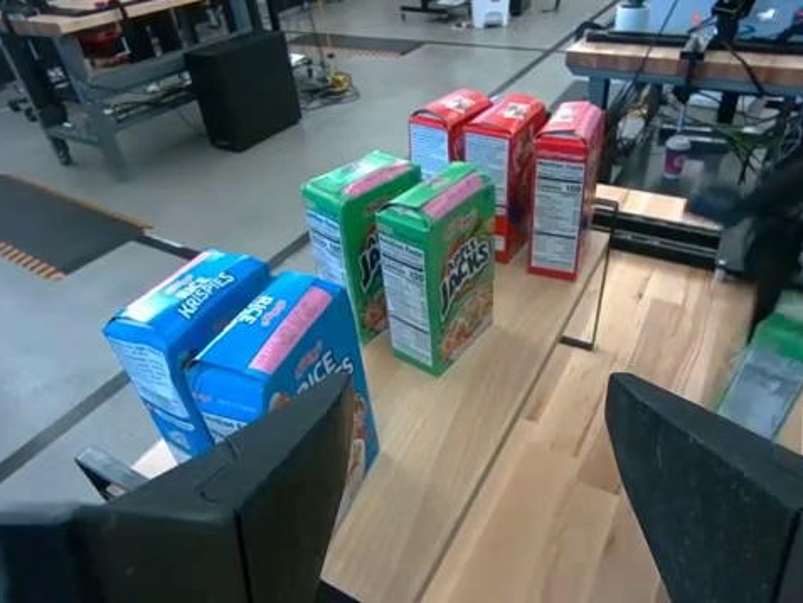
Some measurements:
(1) Which way should the red cereal box at 571,137 slide to reach the farther side edge of the photo, left or right?
Solution: left
(2) Would cropping away the right half of this picture keep the red cereal box at 571,137 in view?
Solution: no
(3) Turn this picture through a half turn: is the blue cereal box at 159,332 then on the right or left of it?
Solution: right
